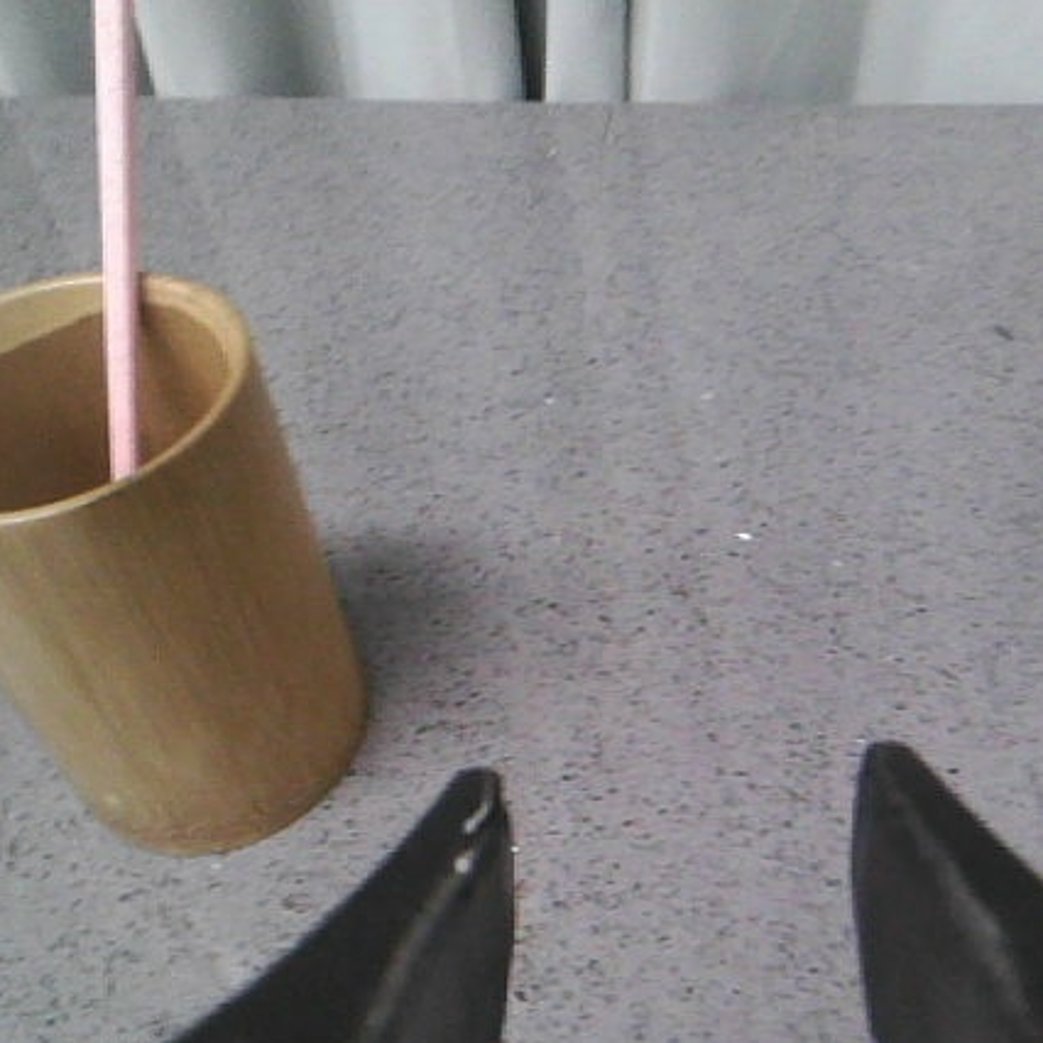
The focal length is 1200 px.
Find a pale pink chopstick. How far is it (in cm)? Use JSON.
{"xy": [118, 339], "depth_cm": 27.4}
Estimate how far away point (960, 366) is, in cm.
46.1
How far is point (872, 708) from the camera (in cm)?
35.0
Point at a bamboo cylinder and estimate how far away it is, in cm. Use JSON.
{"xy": [155, 618], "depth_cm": 25.0}
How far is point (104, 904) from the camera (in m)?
0.307
